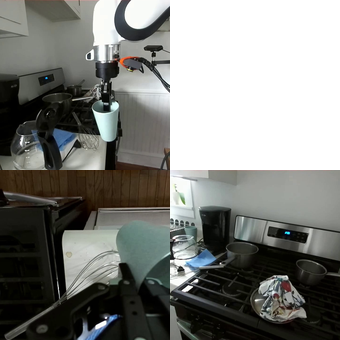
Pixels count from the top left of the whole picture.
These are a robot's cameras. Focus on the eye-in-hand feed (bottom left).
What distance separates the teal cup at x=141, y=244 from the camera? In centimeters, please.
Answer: That's 15.9 centimeters.
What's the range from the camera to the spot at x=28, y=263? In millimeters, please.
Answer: Close to 358 millimeters.
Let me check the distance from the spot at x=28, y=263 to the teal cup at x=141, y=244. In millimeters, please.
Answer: Looks like 258 millimeters.
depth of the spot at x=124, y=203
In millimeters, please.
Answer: It's about 1201 millimeters away.
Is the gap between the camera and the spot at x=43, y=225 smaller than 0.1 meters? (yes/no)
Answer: No.
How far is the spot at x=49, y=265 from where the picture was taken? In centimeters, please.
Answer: 34.1 centimeters.
